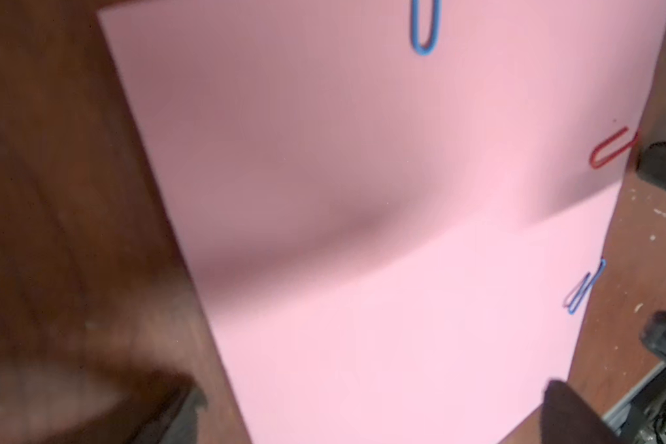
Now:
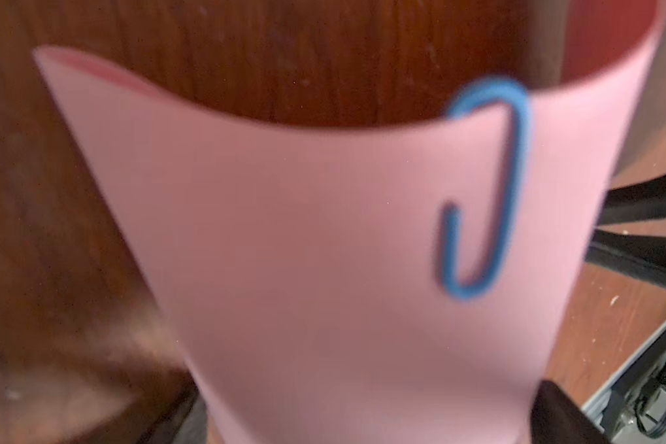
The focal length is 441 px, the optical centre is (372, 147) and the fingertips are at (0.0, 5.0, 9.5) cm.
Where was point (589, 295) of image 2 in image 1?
[613, 300]
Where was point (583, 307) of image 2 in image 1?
[606, 311]
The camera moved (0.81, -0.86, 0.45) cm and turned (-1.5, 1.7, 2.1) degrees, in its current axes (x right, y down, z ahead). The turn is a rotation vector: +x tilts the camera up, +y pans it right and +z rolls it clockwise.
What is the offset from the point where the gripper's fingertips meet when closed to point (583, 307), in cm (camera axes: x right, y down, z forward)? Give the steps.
In image 1: (606, 311)
Lens distortion: small
Corrected for the turn = (606, 311) rotated by (1.5, -1.7, -2.1) degrees = (593, 287)
Parallax in y = 287 − 307 = -20 px
Pixels from centre = 287 − 147 = 140 px
Depth = (focal length × move down − pixels from centre × move ahead) ÷ parallax = (441 × (-0.86) − 140 × 0.45) ÷ (-20) = (-379.26 − 63) ÷ (-20) = -442.26 ÷ (-20) = 22.1 cm
Right of the camera ≈ 10.6 cm
Down from the camera ≈ 7.5 cm
From the fingertips = (right, down, depth) − fingertips = (10.6, 7.5, 22.1) − (0.0, 5.0, 9.5) = (10.6, 2.5, 12.6) cm
Is that point where the fingertips would close? no
